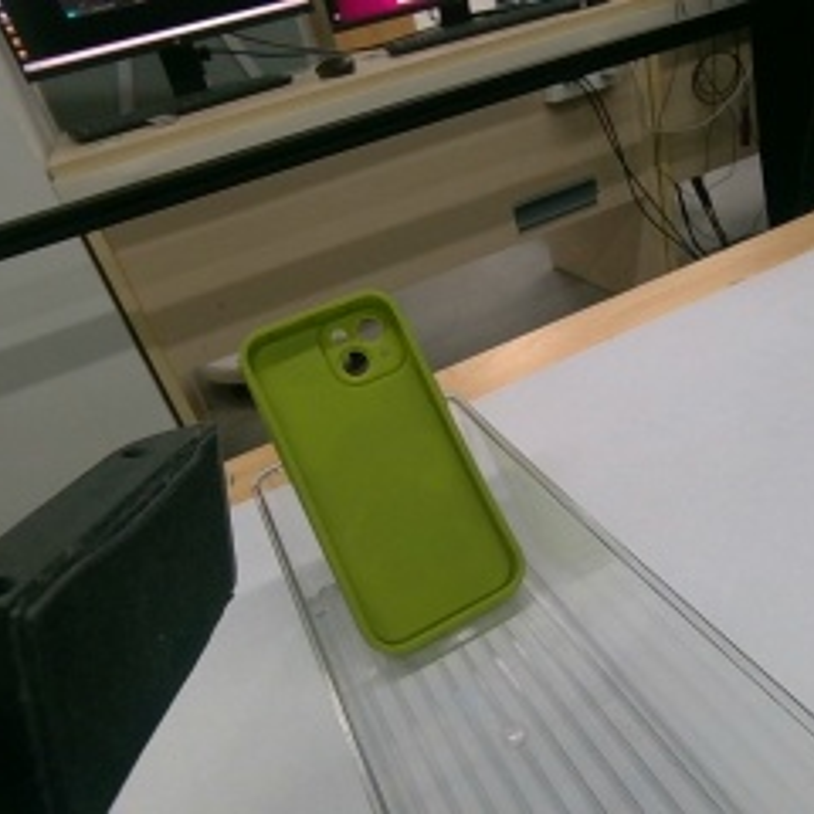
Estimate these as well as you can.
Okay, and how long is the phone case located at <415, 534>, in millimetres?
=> 153
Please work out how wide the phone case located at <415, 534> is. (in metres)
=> 0.074
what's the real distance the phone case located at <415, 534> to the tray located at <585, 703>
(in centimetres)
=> 10.0
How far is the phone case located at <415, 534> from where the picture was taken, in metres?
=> 0.320
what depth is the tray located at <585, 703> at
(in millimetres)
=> 272
